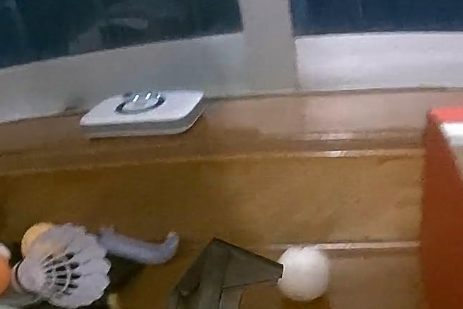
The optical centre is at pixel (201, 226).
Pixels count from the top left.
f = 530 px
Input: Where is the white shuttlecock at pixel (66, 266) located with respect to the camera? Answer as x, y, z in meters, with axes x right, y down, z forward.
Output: -0.102, 0.029, 0.404
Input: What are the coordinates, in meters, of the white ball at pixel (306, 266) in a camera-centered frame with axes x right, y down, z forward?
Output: 0.074, 0.025, 0.355
